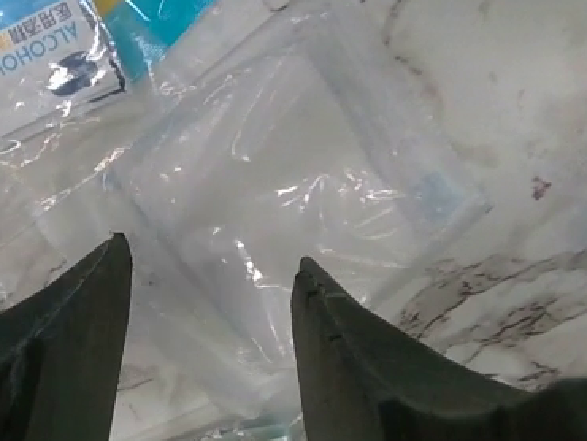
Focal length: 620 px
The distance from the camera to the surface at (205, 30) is 17 cm.
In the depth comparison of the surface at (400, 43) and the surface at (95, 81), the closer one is the surface at (95, 81).
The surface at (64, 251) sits 18 cm from the camera.
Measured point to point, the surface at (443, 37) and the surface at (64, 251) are 13 cm apart.
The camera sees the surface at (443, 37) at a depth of 19 cm.
